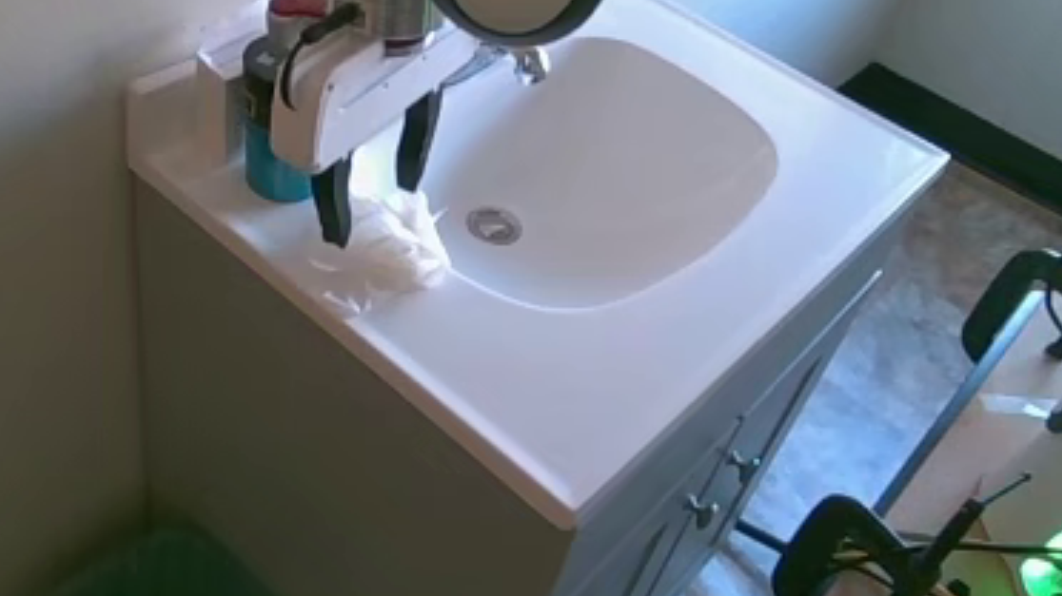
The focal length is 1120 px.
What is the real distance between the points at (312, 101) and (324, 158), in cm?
4.8
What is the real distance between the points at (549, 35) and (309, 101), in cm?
16.7
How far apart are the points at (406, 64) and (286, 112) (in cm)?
10.2
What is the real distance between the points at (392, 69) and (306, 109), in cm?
8.5
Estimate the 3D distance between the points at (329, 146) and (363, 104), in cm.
3.8
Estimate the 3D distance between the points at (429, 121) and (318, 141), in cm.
15.4
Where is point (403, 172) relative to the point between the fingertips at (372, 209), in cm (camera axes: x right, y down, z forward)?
2.4, -2.9, 1.9
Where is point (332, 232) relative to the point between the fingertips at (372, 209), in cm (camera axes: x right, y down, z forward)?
-2.8, 1.8, -3.7
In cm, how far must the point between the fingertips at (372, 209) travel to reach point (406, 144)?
5.6
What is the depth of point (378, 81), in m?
0.73
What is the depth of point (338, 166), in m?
0.75
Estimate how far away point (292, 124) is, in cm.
69.6
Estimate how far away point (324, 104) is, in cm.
68.7
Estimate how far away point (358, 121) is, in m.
0.73
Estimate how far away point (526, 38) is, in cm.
58.5
